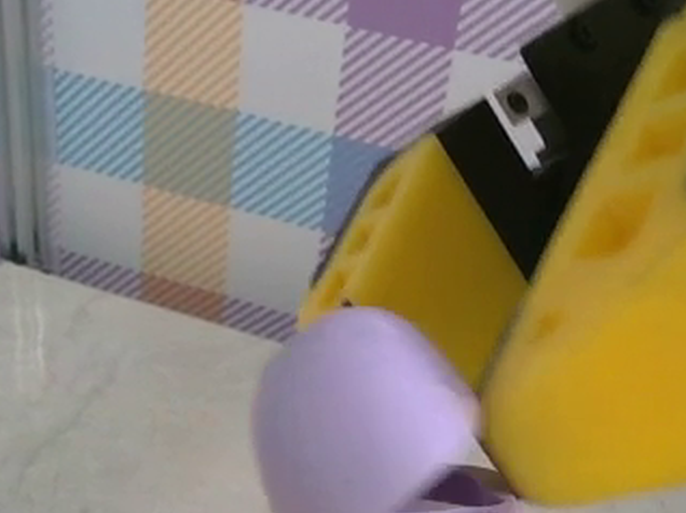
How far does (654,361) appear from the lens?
0.085 m

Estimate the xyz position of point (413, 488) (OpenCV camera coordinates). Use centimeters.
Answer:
(0.6, 1.9, 7.0)

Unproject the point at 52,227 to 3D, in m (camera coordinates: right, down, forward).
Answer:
(-0.279, -0.027, 0.851)

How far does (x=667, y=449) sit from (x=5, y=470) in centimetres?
52.4

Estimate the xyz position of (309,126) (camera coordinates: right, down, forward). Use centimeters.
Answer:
(-2.7, -10.8, 72.6)

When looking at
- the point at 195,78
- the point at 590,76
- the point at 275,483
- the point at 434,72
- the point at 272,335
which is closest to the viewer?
the point at 275,483

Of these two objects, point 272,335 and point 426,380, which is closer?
point 426,380

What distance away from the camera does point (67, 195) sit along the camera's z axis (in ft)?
2.741

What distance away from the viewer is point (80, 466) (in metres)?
0.548

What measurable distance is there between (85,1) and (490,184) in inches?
26.25

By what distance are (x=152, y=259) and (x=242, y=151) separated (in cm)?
15.2

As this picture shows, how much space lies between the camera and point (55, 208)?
2.775 feet

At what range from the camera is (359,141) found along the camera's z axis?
715 mm

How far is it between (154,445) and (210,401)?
0.065m

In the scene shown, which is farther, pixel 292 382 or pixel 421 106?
pixel 421 106

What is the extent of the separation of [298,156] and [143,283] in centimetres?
21.8

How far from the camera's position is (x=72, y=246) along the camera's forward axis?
855mm

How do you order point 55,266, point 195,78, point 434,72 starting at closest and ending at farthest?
point 434,72 → point 195,78 → point 55,266

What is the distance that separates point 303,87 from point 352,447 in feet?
2.178

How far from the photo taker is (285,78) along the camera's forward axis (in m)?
0.718

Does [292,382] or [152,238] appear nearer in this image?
[292,382]

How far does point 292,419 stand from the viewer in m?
0.074

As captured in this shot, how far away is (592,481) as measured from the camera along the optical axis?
0.299 ft
